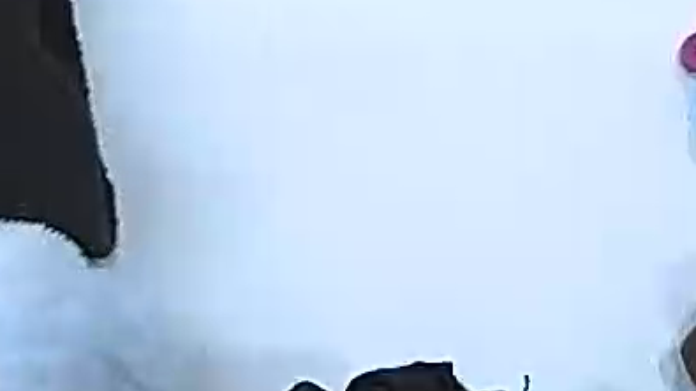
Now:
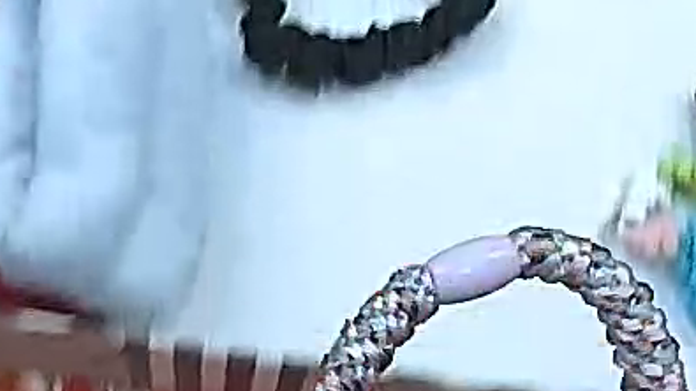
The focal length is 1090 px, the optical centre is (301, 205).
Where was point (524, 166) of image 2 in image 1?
out of view
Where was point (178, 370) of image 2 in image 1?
out of view
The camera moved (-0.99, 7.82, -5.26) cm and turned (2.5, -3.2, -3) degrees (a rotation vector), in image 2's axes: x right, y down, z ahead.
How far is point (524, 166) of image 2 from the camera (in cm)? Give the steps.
Match in image 1: out of view, so can't triangulate
Depth ~ 27.2 cm
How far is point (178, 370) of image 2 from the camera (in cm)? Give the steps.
Match in image 1: out of view, so can't triangulate
Depth ~ 21.5 cm
